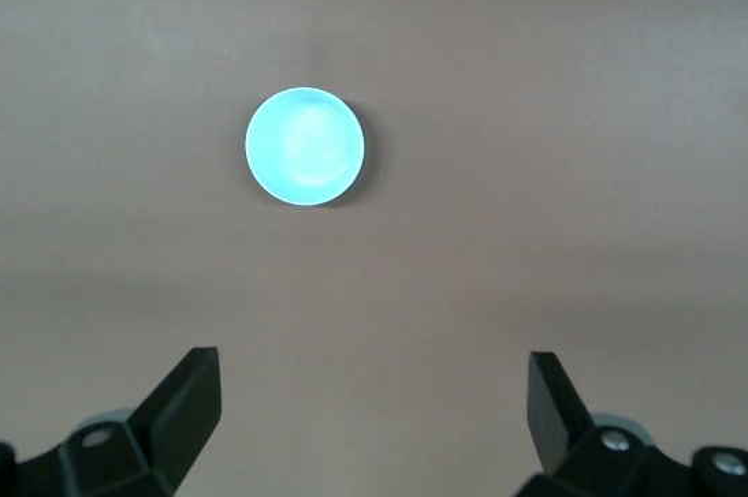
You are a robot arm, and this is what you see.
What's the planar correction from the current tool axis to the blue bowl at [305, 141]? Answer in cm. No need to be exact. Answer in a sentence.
You'd move 10 centimeters to the left and 4 centimeters up.
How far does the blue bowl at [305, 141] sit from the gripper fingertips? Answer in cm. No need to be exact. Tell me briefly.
43 centimeters in a straight line.
